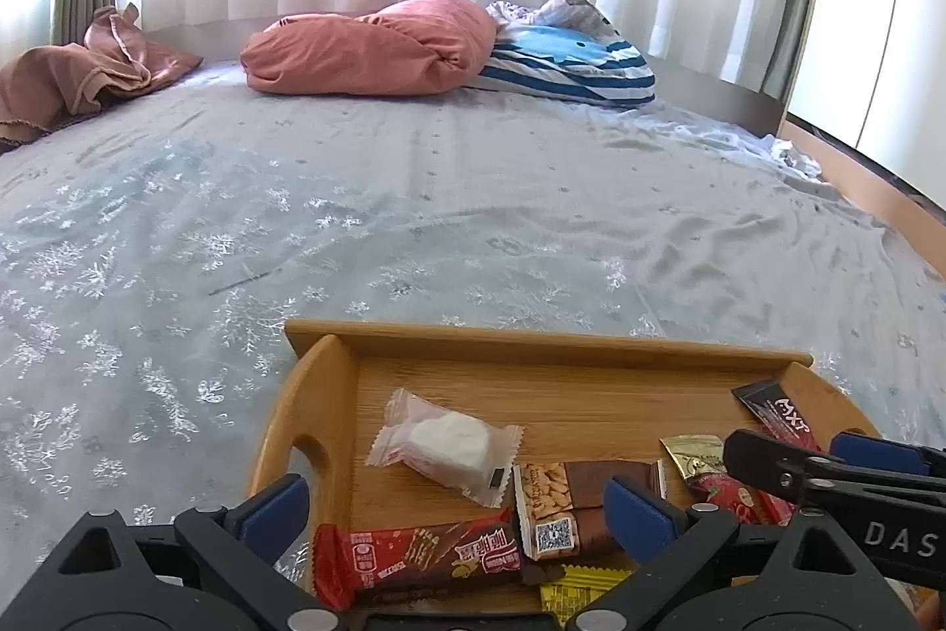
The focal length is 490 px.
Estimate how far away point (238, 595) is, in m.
0.06
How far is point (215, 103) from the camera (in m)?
0.74
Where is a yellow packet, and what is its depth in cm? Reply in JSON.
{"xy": [578, 593], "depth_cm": 17.2}
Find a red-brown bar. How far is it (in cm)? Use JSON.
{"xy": [423, 561], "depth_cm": 17.1}
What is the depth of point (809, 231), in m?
0.62
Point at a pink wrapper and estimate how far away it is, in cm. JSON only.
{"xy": [446, 449], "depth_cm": 21.0}
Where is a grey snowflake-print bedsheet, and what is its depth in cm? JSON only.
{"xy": [330, 222], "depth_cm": 38.4}
